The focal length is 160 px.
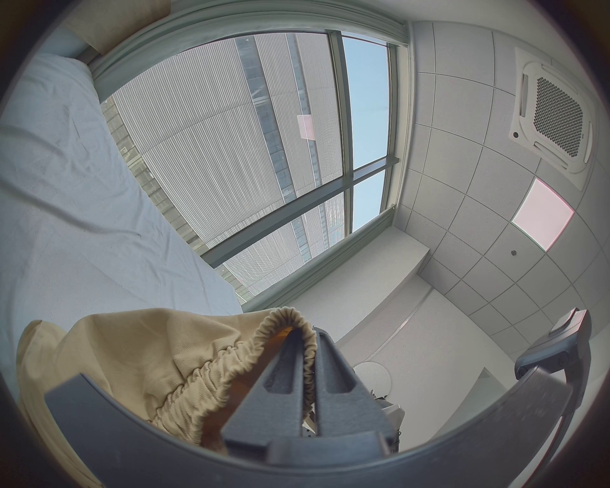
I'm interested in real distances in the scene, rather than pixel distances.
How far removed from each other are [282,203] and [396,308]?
2398mm

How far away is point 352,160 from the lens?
159.1 centimetres

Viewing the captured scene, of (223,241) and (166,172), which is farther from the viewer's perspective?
(223,241)

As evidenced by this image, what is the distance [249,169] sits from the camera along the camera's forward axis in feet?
3.655

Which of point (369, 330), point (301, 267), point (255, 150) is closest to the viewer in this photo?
point (255, 150)

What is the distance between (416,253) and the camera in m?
2.231

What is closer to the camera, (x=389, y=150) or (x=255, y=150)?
(x=255, y=150)

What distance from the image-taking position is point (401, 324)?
2208 millimetres

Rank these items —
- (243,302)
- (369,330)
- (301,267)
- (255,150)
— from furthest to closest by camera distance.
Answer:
(369,330) → (301,267) → (243,302) → (255,150)

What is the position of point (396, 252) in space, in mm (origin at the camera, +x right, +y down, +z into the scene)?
(1382, 127, 2292)

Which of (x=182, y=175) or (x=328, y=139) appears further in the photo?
(x=328, y=139)

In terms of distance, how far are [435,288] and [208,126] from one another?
12.175 feet

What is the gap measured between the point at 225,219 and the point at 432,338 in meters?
3.224

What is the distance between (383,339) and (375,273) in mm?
1063

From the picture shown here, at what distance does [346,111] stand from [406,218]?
185.3 cm

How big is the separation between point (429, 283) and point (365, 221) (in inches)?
68.32

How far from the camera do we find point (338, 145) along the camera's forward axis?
1455 millimetres

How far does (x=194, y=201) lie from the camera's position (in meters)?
0.988

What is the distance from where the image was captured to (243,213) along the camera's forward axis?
128.7cm

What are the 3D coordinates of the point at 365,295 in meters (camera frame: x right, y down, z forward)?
(0.771, 0.649, 1.971)

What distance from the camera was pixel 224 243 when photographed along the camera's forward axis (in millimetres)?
1309

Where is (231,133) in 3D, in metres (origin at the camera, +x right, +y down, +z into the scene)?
(-0.481, -0.724, 0.891)

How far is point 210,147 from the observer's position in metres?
0.866
